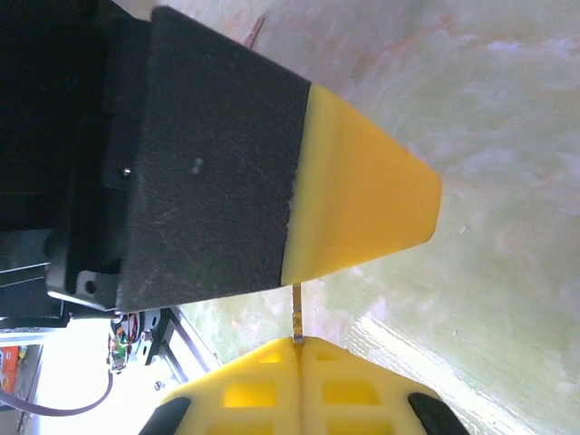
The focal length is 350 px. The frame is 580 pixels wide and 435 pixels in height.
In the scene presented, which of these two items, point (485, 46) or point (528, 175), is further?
point (485, 46)

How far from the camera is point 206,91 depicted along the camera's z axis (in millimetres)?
62

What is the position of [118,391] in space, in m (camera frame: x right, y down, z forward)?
(-0.211, 0.211, 0.424)

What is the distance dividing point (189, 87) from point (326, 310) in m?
0.177

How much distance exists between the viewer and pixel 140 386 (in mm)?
382

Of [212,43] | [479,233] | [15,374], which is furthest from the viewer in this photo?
[15,374]

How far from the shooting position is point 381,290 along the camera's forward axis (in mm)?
191

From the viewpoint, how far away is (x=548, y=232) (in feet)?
0.462

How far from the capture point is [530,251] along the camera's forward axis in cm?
14.5

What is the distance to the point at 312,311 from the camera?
224 mm

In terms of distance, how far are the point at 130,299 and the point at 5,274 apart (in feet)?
0.120

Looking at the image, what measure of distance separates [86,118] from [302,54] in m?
0.227

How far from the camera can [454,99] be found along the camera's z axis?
0.584 feet

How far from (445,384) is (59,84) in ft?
0.588

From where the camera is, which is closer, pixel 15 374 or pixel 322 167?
pixel 322 167

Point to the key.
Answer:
(296, 313)

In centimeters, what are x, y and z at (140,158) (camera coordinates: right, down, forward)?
(-2.7, -1.1, 6.3)

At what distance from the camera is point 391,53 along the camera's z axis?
0.210 m
